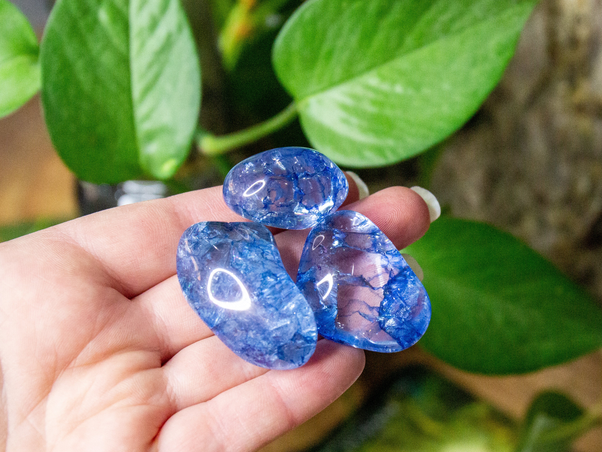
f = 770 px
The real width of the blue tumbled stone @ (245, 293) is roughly 2cm.
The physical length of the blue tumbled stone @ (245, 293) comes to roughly 4cm.
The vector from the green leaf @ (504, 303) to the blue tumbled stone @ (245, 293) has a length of 7cm.
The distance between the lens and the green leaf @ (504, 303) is 21cm.
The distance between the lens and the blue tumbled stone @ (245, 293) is 18cm.
